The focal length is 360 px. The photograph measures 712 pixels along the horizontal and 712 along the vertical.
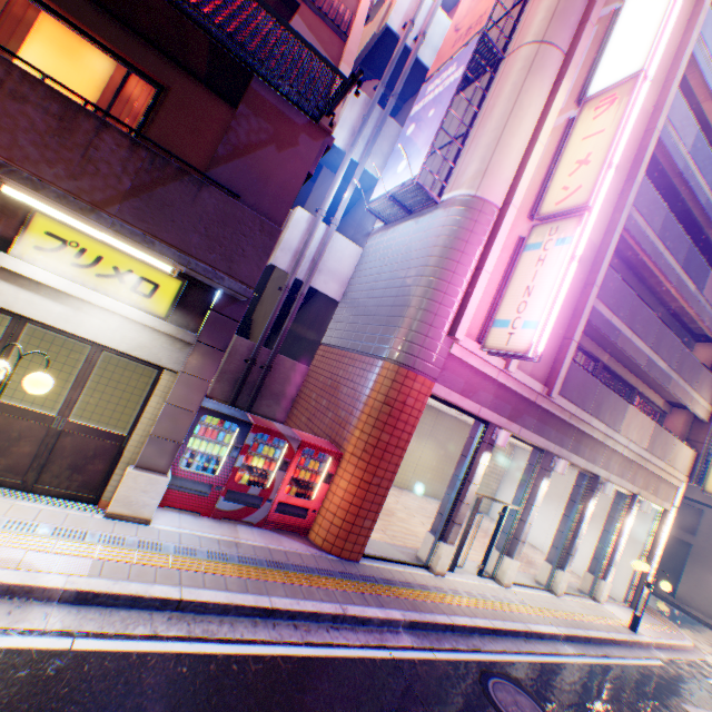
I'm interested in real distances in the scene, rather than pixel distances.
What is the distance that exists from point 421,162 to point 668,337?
11.0m

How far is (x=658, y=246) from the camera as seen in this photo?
1179cm

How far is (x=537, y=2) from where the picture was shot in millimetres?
9578

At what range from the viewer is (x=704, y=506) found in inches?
837

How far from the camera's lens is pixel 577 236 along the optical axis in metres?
7.62

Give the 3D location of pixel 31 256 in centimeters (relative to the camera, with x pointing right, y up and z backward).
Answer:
(-463, 142, -508)

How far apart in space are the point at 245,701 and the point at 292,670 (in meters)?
0.84

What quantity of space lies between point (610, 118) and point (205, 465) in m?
11.7

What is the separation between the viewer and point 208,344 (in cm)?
626

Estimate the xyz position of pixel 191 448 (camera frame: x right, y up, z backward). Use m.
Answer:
(-3.49, -1.97, -7.57)

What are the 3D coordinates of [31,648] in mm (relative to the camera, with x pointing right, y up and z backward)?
(-3348, -3015, -3676)

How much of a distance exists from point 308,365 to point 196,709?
9.40 meters

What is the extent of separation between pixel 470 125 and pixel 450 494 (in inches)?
402

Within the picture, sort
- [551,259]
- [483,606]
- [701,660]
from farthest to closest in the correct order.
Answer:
[701,660]
[483,606]
[551,259]

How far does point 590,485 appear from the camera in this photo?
1235 centimetres

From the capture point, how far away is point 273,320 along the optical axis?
11203 mm

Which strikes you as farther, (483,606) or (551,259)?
(483,606)

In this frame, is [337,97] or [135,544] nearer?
[337,97]

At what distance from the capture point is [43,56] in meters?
5.66

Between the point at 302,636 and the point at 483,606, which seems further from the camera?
the point at 483,606

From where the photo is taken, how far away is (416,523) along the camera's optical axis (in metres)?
13.0

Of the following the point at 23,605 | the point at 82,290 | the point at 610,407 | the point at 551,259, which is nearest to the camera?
the point at 23,605

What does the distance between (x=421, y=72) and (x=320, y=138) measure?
1158 centimetres
